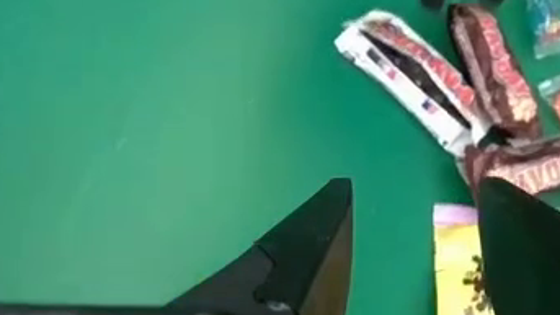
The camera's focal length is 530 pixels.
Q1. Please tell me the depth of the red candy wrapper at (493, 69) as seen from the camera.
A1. 0.315 m

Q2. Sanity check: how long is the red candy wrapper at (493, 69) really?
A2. 0.092 m

